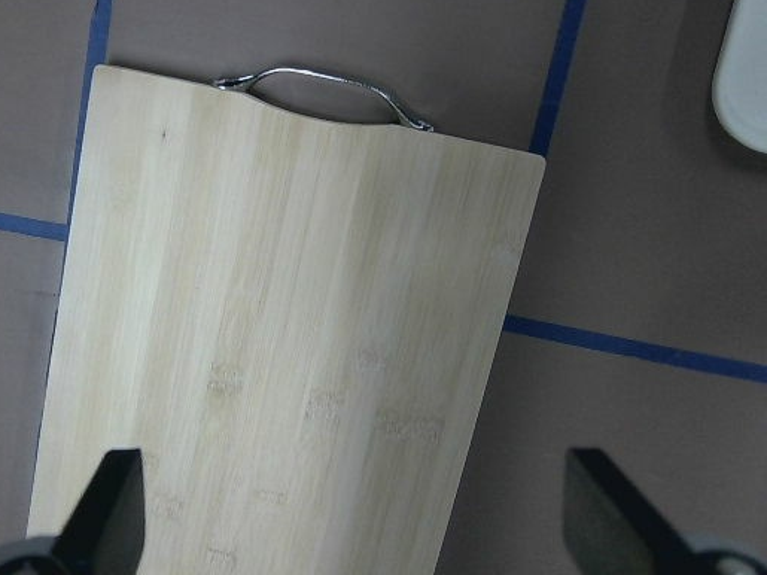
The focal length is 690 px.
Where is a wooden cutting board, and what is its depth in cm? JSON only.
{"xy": [288, 283], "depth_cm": 37.5}
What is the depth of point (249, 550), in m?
0.405
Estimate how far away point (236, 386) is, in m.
0.387
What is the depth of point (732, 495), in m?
0.389
